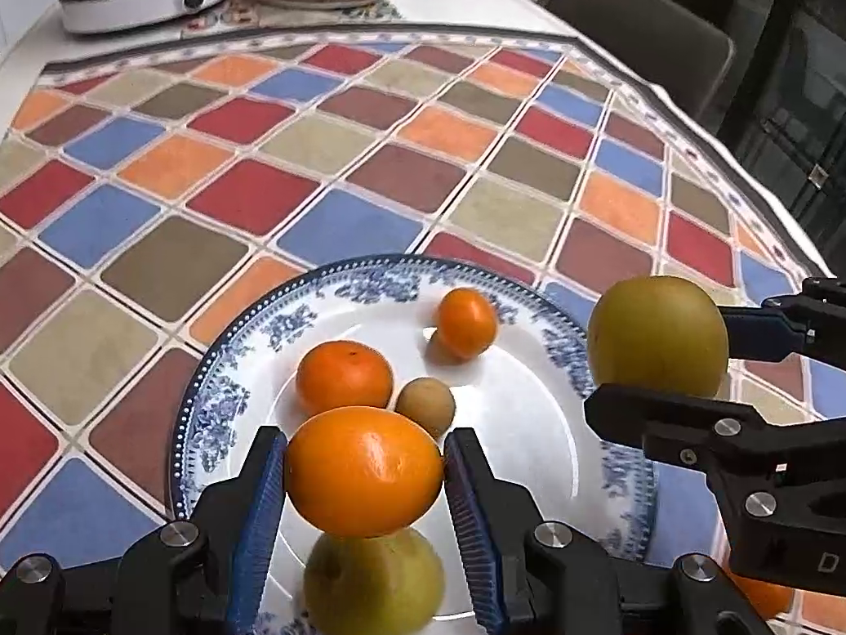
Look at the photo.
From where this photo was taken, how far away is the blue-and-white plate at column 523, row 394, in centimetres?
That's 23.5cm.
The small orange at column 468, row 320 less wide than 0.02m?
Nope.
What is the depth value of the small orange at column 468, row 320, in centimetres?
Looks like 23.2cm.
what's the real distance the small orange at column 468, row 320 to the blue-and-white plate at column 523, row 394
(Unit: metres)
About 0.046m, straight-line.
